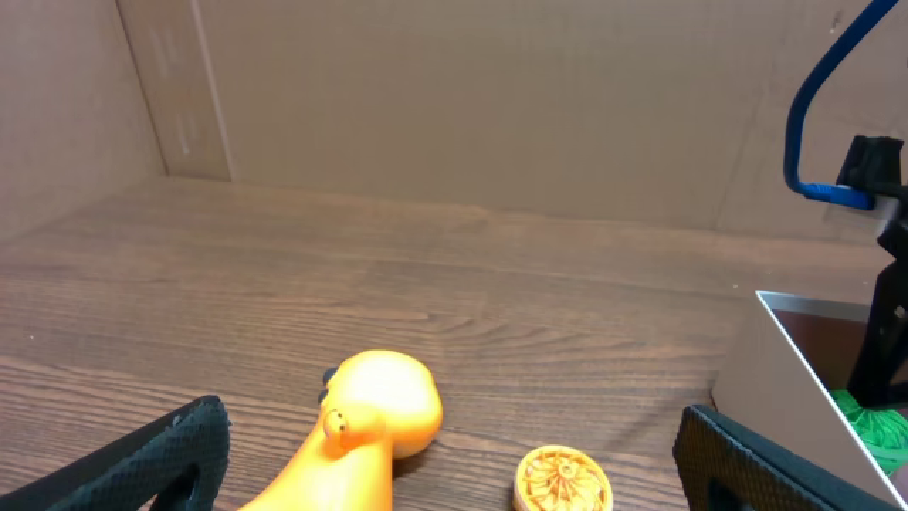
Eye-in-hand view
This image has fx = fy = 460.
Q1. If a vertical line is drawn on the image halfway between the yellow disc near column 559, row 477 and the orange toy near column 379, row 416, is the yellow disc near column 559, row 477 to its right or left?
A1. Right.

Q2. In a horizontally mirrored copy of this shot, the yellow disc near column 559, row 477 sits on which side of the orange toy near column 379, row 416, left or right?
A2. Left.

